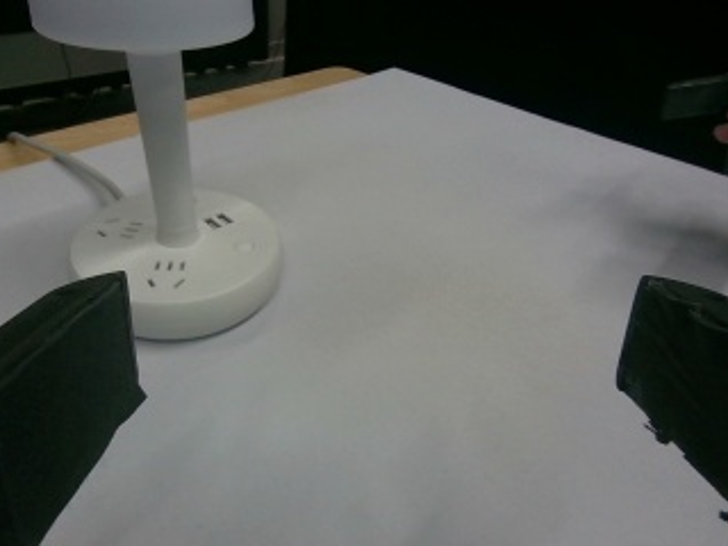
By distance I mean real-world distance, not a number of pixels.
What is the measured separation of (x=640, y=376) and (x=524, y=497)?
153 mm

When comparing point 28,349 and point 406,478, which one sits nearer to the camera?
point 28,349

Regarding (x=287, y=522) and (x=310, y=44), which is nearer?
(x=287, y=522)

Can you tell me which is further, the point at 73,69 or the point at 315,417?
the point at 73,69

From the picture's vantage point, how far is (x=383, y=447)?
8.79 inches

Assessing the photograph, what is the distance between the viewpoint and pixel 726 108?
1.201 ft

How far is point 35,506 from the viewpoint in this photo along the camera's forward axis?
61 mm

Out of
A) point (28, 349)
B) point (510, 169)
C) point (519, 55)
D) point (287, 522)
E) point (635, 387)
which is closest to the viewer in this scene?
point (28, 349)

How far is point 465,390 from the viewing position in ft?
0.840

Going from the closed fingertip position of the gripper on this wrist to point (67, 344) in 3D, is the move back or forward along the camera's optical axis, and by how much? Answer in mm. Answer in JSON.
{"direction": "back", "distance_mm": 46}

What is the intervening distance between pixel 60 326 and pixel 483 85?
3.101 feet

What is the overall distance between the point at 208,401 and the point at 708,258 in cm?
37.4

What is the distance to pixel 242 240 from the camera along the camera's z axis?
283 mm

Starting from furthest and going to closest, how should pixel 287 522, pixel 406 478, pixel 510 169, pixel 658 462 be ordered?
pixel 510 169 > pixel 658 462 > pixel 406 478 > pixel 287 522

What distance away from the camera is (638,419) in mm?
255

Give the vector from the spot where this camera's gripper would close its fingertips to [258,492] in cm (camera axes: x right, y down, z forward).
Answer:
(-4.5, 8.2, 8.5)

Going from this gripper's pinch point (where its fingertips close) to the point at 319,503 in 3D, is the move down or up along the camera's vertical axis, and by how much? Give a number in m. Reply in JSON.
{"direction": "down", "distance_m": 0.086}

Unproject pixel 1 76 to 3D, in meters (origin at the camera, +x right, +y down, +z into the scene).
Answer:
(-1.099, -0.597, 1.412)

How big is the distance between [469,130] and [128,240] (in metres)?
0.392

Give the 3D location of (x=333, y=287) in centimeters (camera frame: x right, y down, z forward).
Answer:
(-1.9, 0.9, 30.6)

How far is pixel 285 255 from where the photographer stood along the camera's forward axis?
1.069 feet

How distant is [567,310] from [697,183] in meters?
0.284

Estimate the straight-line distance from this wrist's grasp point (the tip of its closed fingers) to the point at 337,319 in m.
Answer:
0.172

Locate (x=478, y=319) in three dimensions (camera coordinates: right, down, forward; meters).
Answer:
(0.068, 0.028, 0.300)

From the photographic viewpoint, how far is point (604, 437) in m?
0.244

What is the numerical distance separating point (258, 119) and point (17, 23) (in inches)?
52.81

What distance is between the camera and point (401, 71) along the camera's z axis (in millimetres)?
688
